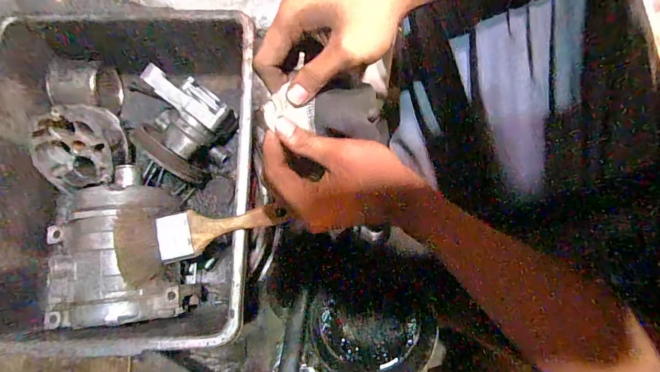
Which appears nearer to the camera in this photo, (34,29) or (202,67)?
(34,29)

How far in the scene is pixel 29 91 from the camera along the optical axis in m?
0.483

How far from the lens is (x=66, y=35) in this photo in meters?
0.494

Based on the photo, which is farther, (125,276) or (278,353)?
(278,353)

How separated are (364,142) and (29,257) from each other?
0.427m

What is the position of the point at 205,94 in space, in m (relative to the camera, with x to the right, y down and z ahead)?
(-0.153, -0.112, 0.482)

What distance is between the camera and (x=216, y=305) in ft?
1.659

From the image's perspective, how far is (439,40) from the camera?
40.5 centimetres

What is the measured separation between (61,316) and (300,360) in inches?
13.88

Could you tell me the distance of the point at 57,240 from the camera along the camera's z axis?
434 millimetres

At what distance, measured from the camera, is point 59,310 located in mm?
416

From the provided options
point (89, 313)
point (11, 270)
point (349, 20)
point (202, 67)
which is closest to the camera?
point (349, 20)

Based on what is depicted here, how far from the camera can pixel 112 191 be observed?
1.363 feet

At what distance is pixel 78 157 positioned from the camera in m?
0.521

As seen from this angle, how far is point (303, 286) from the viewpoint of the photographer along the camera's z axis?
0.680 meters

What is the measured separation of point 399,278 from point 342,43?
1.615ft

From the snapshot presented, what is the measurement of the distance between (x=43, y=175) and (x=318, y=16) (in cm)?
42.1

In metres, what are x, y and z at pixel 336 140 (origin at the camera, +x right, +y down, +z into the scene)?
(0.005, -0.035, 0.300)

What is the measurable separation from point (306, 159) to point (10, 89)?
0.406 m

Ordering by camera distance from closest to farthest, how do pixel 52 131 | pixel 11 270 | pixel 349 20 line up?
pixel 349 20, pixel 11 270, pixel 52 131

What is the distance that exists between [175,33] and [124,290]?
34.3cm

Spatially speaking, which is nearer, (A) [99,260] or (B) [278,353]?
(A) [99,260]

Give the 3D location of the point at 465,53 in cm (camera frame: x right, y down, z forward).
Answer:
(14.5, -14.0, 40.7)
